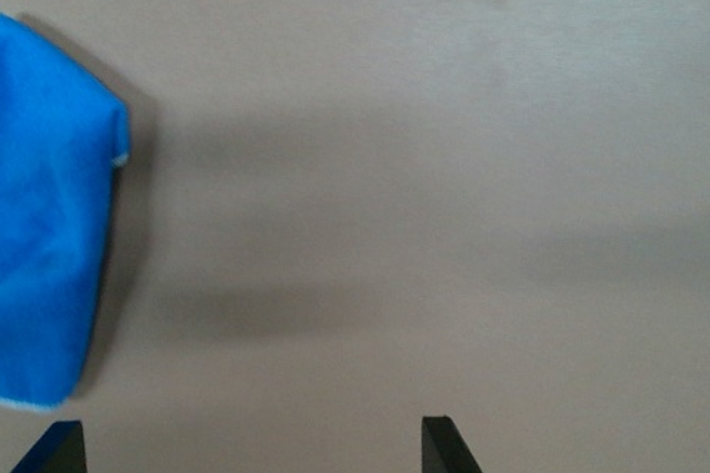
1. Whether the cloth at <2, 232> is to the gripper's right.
No.
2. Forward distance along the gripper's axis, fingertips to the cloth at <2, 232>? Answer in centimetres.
18.2
